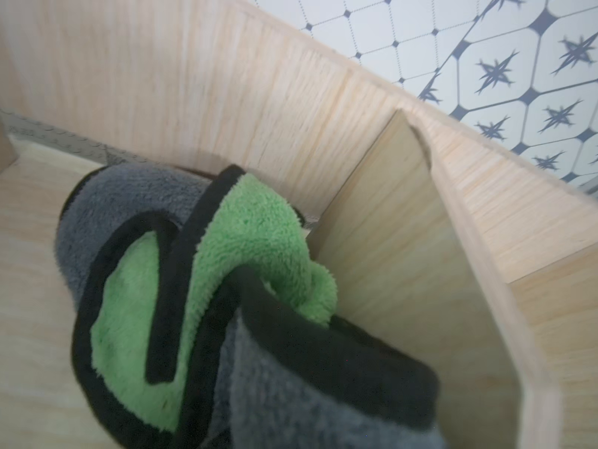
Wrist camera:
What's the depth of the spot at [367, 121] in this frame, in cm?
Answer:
12.6 centimeters
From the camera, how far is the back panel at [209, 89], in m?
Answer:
0.114 meters
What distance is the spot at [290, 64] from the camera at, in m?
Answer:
0.108 meters
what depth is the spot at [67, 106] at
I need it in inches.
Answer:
4.7 inches
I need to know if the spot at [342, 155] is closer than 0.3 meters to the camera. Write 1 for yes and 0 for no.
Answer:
1
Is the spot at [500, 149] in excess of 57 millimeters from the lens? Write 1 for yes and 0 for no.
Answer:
1
